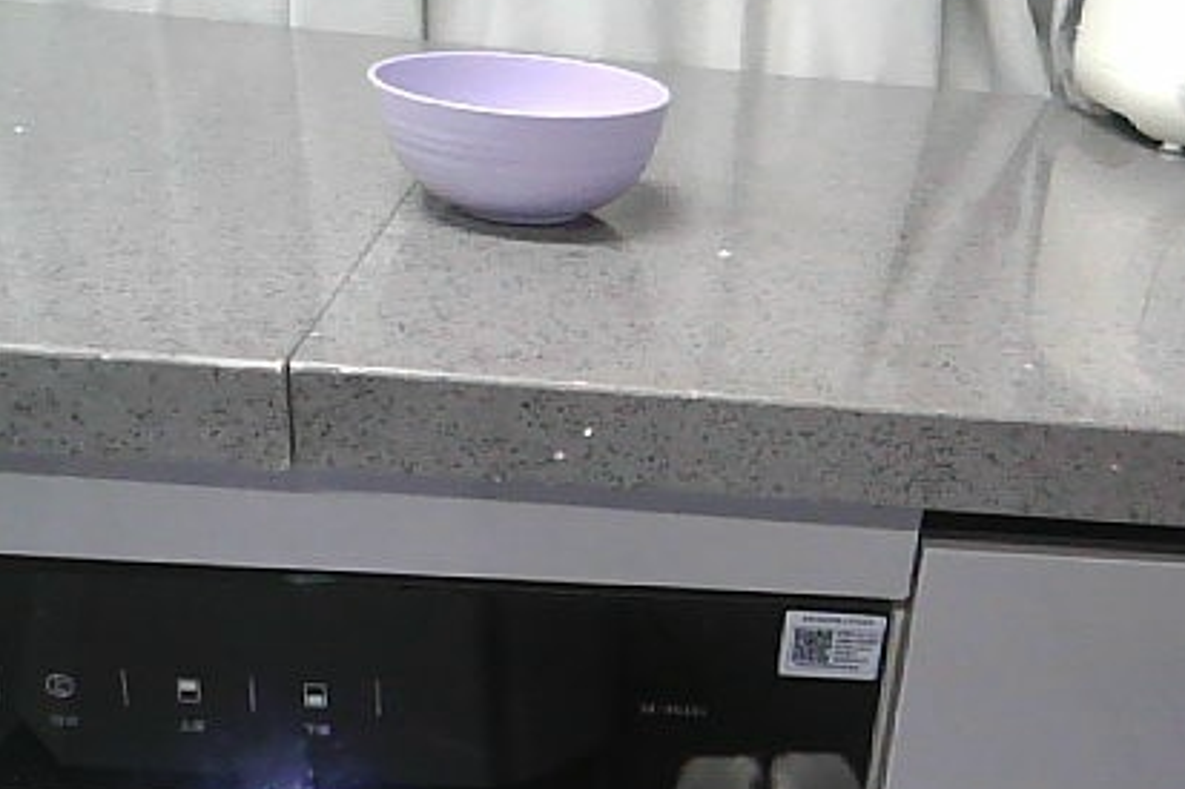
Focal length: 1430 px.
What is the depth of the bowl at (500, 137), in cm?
61.8
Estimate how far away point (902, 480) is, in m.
0.513
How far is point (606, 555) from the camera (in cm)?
53.6
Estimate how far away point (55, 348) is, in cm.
47.8
